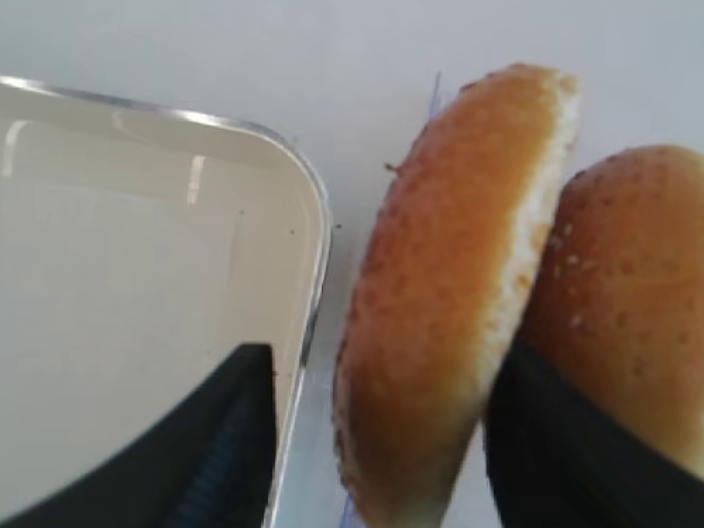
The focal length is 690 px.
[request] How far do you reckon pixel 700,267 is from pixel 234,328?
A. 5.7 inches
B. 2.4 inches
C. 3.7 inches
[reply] A.
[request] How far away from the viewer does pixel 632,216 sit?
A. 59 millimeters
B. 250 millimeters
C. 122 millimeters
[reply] C.
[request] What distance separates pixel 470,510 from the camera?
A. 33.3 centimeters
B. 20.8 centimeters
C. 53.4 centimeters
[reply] B.
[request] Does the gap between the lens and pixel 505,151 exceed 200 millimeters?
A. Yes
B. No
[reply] B.
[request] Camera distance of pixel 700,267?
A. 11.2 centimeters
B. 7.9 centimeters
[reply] A.
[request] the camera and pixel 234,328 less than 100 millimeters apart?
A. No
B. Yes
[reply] A.
